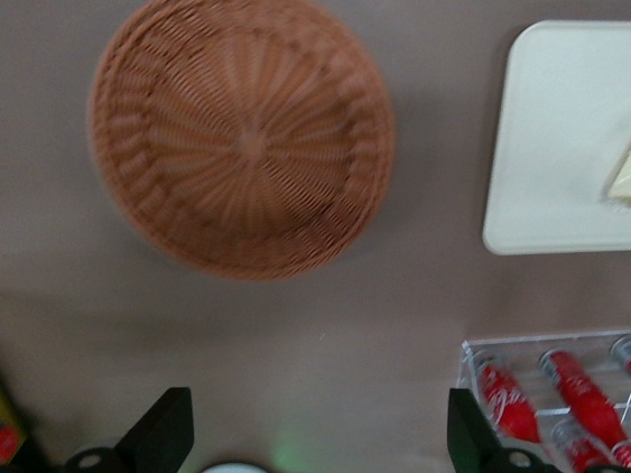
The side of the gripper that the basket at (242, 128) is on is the left.
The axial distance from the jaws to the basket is 325 mm.
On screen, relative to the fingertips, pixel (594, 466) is lower.
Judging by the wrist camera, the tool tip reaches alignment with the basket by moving up.
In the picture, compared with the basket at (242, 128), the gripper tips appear lower.
